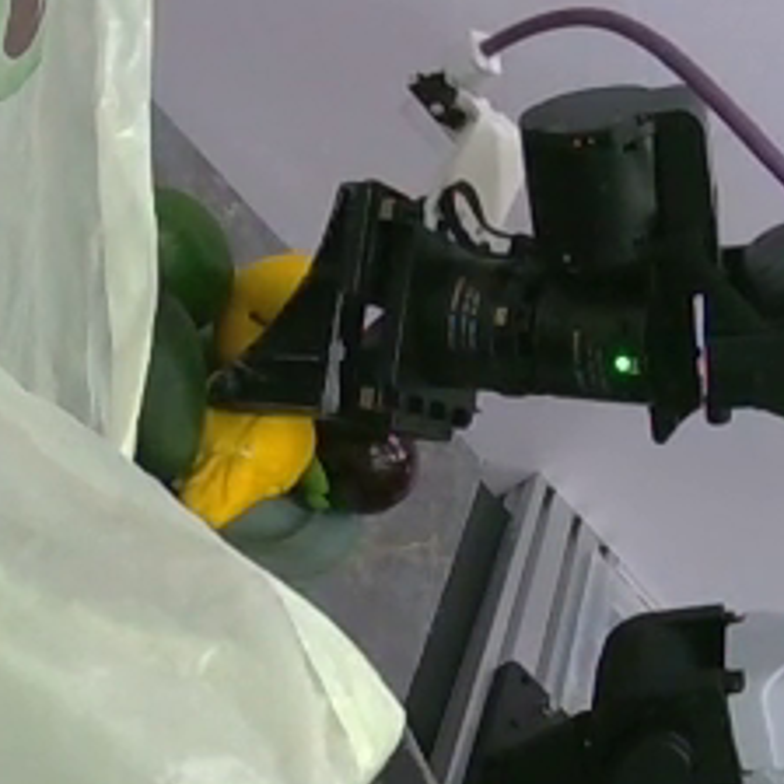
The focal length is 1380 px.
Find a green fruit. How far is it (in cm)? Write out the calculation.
Position in the image: (194, 250)
Edges: (192, 199), (198, 321)
Size in the image = √((198 - 192)² + (321 - 199)²) = 122 px
Real size ≈ 5.8 cm
Depth = focal length · real size / size in the image = 1380 · 5.8 / 122 = 65.6 cm
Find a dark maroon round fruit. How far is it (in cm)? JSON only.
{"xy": [376, 470], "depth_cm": 68.8}
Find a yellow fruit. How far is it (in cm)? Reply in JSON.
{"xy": [257, 460], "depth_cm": 63.6}
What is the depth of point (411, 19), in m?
0.801
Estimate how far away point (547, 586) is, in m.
0.889
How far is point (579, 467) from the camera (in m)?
0.957
